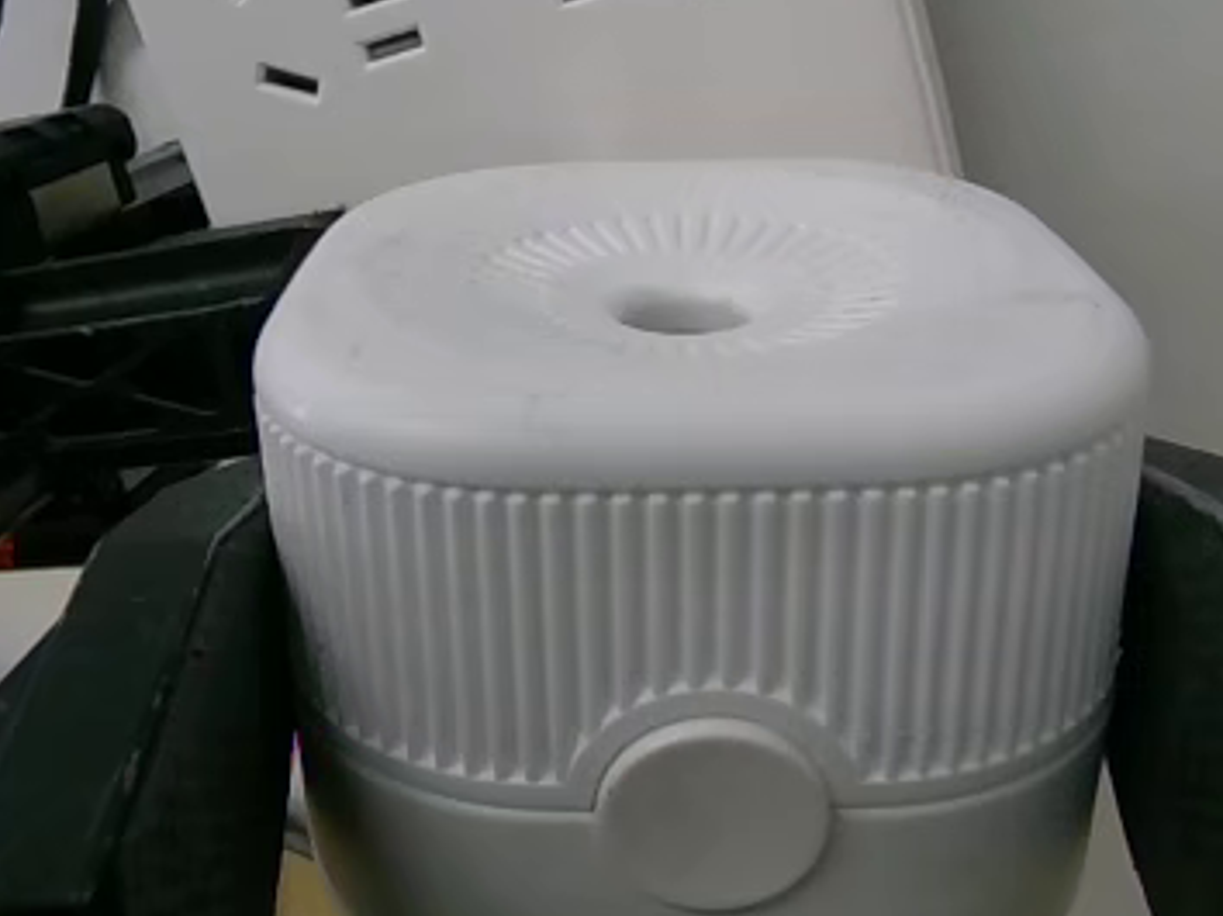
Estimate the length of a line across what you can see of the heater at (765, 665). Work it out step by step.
Actual span ≈ 5.0 cm
Opposite edges: (295, 665), (1117, 665)
Span in pixels = 1117 − 295 = 822 px
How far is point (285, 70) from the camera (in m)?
0.177
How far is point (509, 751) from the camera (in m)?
0.076
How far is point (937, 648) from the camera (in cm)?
7.4
